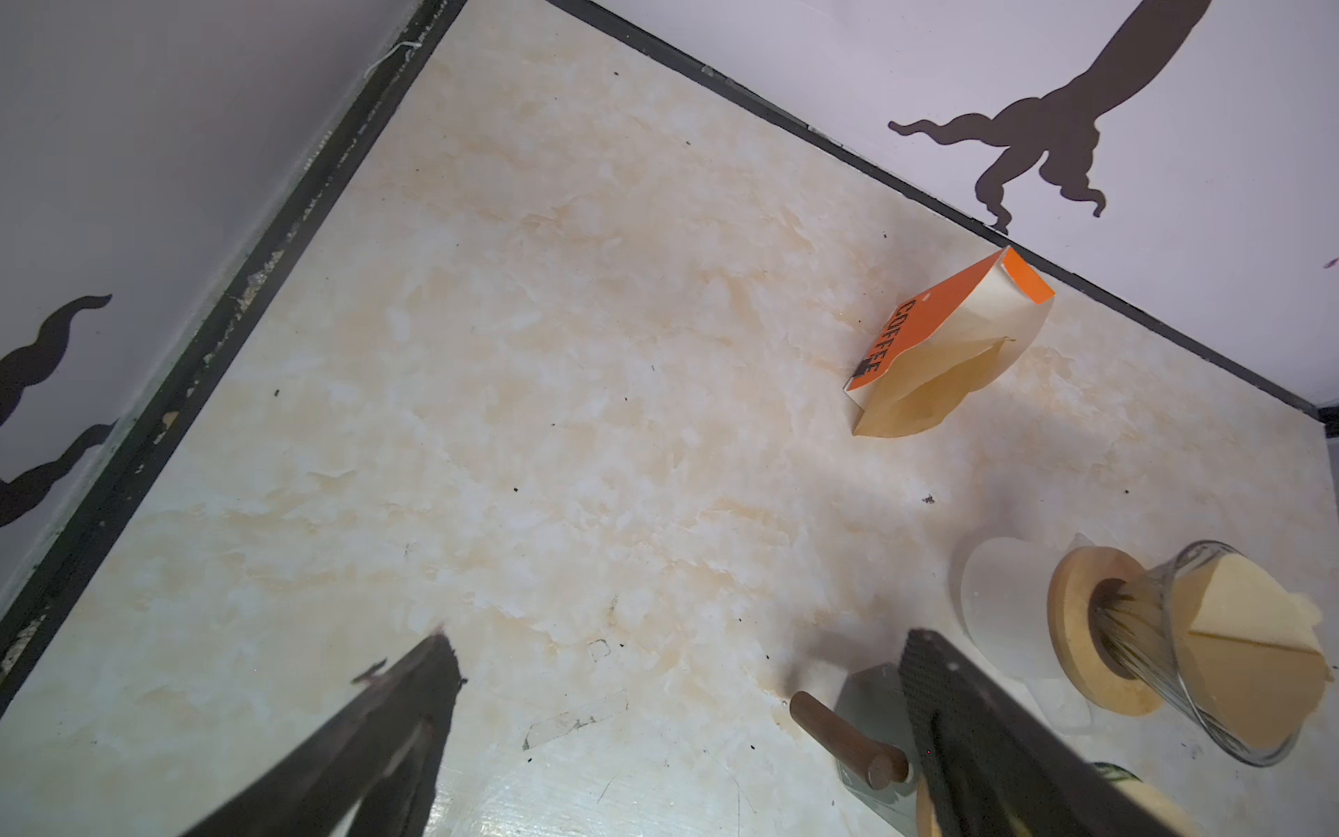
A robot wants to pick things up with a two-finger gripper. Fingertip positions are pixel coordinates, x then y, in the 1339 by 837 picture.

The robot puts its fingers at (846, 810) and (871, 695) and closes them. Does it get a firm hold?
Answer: Yes

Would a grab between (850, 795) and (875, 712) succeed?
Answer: Yes

